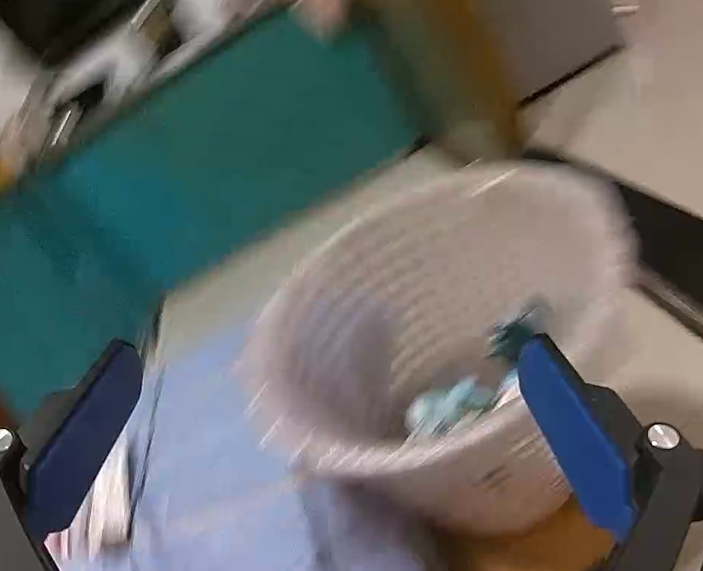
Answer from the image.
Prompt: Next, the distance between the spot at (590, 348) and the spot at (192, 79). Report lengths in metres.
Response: Just about 1.60 m.

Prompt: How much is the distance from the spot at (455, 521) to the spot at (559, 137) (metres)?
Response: About 1.30 m.

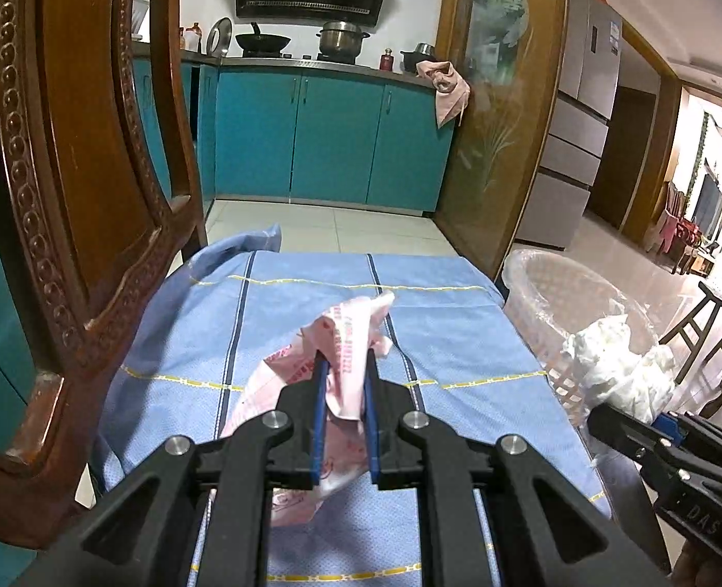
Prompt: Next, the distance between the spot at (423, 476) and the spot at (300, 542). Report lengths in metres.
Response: Just about 0.16 m.

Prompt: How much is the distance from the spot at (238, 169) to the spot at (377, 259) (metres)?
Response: About 1.39 m.

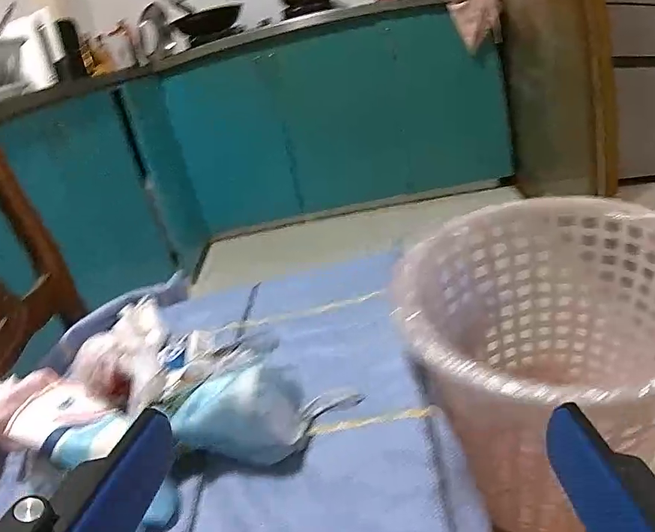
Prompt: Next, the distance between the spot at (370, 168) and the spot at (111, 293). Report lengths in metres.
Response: Just about 1.04 m.

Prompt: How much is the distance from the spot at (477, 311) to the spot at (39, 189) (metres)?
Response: About 0.98 m.

